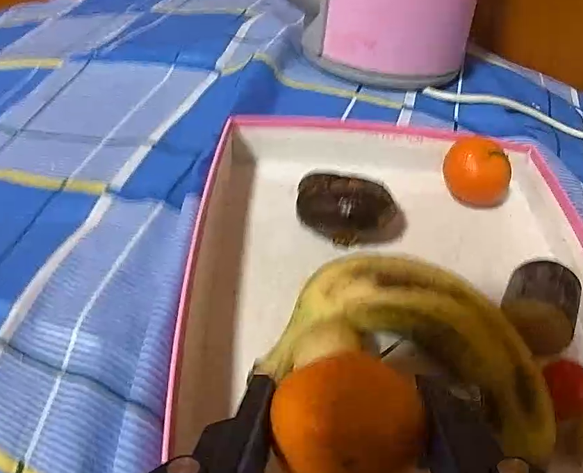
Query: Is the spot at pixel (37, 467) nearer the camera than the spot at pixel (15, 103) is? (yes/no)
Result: Yes
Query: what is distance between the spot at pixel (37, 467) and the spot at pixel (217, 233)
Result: Approximately 5.0 inches
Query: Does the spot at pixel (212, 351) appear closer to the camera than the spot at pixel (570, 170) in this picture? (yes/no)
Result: Yes
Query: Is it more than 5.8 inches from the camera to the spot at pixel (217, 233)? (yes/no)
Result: Yes
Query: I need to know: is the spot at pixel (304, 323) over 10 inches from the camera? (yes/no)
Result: No
